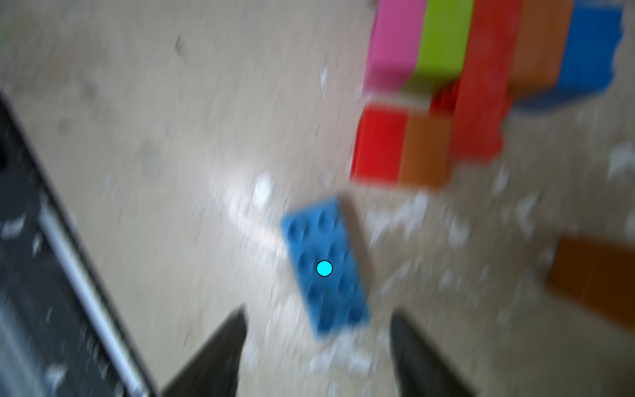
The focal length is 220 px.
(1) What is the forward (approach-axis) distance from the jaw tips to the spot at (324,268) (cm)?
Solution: Ignoring sideways offset, the spot at (324,268) is ahead of the fingertips along the gripper's pointing direction by 2.6cm.
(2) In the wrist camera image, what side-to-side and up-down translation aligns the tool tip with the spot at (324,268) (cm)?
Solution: In its own frame, the gripper should go toward the spot at (324,268) by 0.4cm to the right and 0.5cm up.
